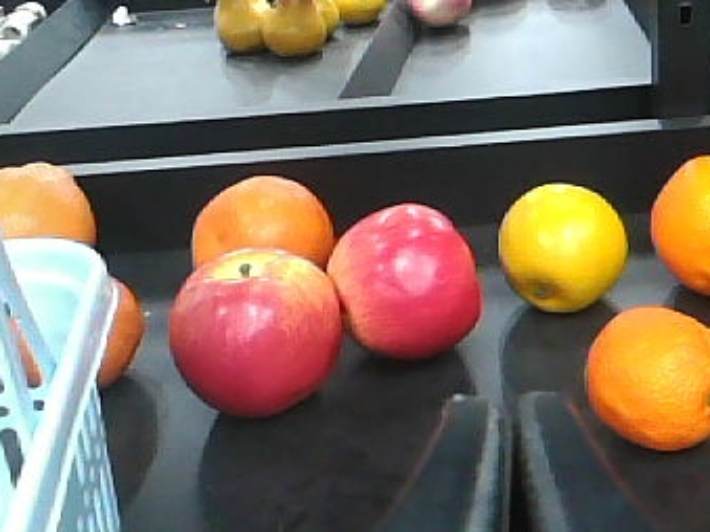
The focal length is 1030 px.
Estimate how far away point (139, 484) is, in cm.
55.9
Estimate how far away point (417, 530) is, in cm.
8.5
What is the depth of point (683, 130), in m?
0.805
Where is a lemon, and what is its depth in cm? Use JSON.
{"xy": [562, 235], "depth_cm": 65.6}
